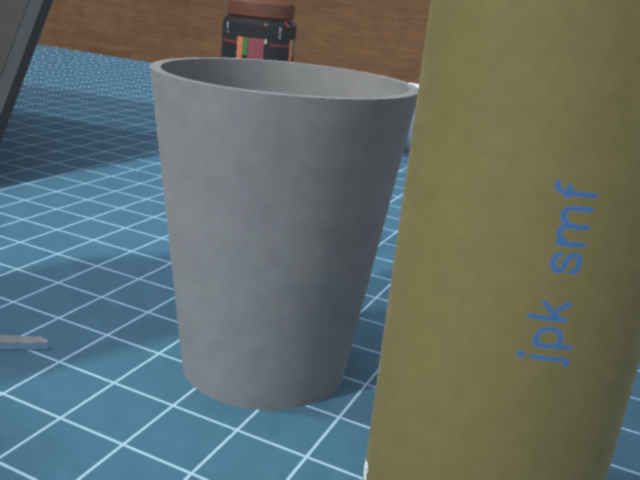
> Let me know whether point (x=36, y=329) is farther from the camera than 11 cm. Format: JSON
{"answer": true}
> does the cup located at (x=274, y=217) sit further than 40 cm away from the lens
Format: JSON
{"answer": false}
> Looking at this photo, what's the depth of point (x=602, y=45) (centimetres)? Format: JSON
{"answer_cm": 10.6}
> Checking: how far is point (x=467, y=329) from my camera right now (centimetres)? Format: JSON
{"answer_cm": 12.8}
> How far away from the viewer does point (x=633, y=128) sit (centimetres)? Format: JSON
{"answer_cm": 11.1}
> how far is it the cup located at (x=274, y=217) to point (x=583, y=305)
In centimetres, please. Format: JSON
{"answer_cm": 9.2}
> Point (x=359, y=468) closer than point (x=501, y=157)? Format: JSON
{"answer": false}
